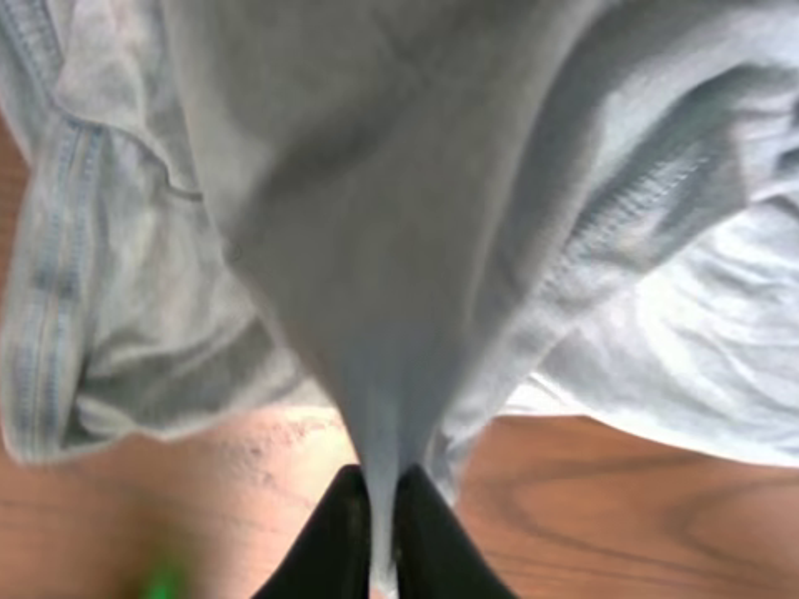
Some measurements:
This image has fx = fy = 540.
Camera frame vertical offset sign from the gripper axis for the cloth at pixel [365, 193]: Up.
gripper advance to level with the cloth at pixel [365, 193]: 90 millimeters.
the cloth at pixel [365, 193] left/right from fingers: Left: 5 millimeters.
